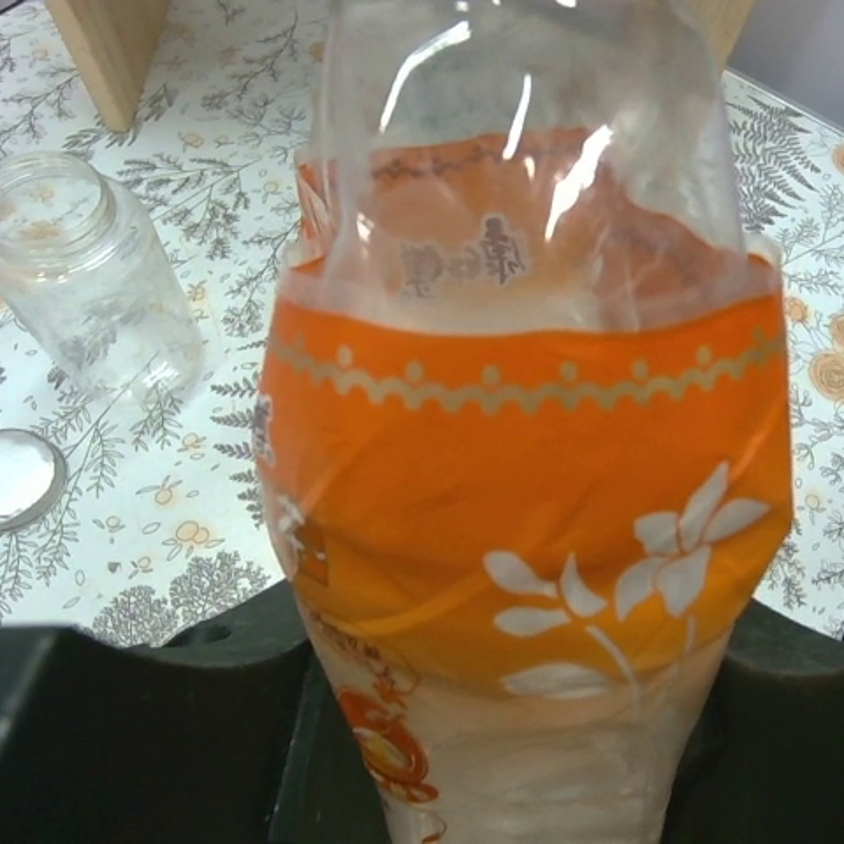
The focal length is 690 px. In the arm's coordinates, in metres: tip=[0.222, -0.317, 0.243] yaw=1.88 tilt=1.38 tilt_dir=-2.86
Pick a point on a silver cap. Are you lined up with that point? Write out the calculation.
Silver cap: at (18, 466)
Going straight down, the gripper lands at: (516, 511)
Offset right in the image ≈ -0.227 m
Offset up in the image ≈ 0.094 m
Image right, in the arm's axes = (cos(yaw), sin(yaw)) = (cos(1.88), sin(1.88)) = (-0.304, 0.953)
Image up, in the arm's axes = (-sin(yaw), cos(yaw)) = (-0.953, -0.304)
Move = offset right · image right + offset up · image up = -0.227 · (-0.304, 0.953) + 0.094 · (-0.953, -0.304) = (-0.021, -0.245) m
Target = tip + move = (0.222, -0.317) + (-0.021, -0.245) = (0.201, -0.562) m
Distance to move = √((-0.021)² + (-0.245)²) = 0.246 m
Lined up (within 0.02 m)? 0.246 ≥ 0.02, so no
